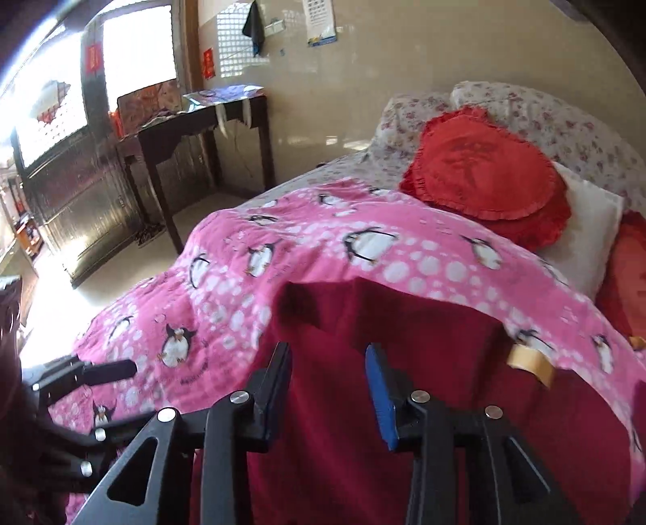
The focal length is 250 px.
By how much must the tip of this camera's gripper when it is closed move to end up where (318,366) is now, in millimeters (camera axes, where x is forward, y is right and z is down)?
(26, -5, 15)

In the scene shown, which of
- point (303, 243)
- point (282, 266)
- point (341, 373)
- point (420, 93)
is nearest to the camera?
point (341, 373)

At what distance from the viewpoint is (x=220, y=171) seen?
194.6 centimetres

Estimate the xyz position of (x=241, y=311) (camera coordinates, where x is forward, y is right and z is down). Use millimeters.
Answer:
(239, -83, 24)

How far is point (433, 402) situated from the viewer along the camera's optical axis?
0.07 metres

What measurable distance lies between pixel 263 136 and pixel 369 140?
741 millimetres

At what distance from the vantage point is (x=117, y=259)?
142.9cm

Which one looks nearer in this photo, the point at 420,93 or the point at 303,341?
the point at 303,341

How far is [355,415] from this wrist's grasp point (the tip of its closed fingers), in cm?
4.7

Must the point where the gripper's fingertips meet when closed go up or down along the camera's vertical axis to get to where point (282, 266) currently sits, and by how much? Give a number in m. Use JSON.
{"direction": "up", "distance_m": 0.057}

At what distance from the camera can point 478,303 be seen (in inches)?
7.18

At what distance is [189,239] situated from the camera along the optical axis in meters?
0.37

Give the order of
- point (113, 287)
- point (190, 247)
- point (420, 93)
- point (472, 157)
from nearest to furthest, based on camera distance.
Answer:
1. point (190, 247)
2. point (472, 157)
3. point (420, 93)
4. point (113, 287)

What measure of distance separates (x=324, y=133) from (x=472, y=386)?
4.549 ft

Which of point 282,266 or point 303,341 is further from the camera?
point 282,266

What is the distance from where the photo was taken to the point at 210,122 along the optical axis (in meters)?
1.05

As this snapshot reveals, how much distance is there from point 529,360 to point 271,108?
1703 mm

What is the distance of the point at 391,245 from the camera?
0.23 metres

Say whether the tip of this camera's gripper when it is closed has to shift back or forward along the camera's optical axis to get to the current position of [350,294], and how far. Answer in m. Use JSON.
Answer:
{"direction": "forward", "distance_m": 0.052}

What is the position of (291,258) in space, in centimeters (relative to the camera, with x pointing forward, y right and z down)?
(25.4, -3.4, -3.0)

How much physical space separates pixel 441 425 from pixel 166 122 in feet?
4.66

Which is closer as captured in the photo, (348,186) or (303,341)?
(303,341)

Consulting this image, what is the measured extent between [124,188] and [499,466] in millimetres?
2297

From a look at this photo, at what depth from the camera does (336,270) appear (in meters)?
0.23

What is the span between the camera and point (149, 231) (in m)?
1.55

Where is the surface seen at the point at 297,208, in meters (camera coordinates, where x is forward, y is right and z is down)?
(0.423, -0.047, -0.137)
